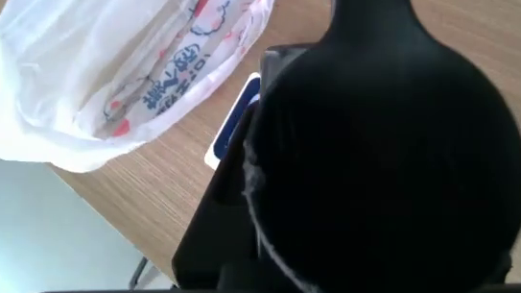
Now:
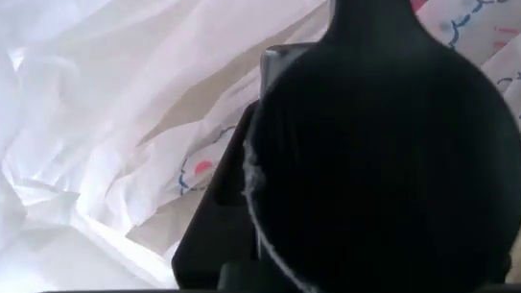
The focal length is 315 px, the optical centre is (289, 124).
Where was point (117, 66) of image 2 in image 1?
[58, 63]
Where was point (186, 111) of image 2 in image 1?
[102, 83]
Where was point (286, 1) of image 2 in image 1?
[136, 17]
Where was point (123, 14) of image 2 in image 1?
[54, 38]
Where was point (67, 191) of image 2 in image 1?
[48, 122]
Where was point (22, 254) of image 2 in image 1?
[35, 136]
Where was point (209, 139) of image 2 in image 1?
[117, 94]
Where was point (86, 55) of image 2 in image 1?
[42, 58]
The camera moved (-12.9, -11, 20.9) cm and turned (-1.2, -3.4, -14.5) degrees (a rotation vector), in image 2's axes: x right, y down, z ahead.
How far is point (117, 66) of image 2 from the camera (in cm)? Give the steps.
In image 1: (58, 63)
Lens distortion: small
Without the rotation = (58, 63) rotated by (1.2, 3.4, 14.5) degrees = (106, 7)
Parallax in y = 7 - 66 = -59 px
Pixels from centre = 7 - 124 = -117 px
Depth = (focal length * move down - pixels from centre * move ahead) / parallax = (315 * (-11) - (-117) * 20.9) / (-59) = (-3465 - (-2445.3)) / (-59) = -1019.7 / (-59) = 17.3 cm
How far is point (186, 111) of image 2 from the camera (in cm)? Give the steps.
In image 1: (102, 83)
Lens distortion: small
Without the rotation = (102, 83) rotated by (1.2, 3.4, 14.5) degrees = (142, 36)
Parallax in y = 36 - 111 = -75 px
Pixels from centre = 36 - 124 = -88 px
Depth = (focal length * move down - pixels from centre * move ahead) / parallax = (315 * (-11) - (-88) * 20.9) / (-75) = (-3465 - (-1839.2)) / (-75) = -1625.8 / (-75) = 21.7 cm
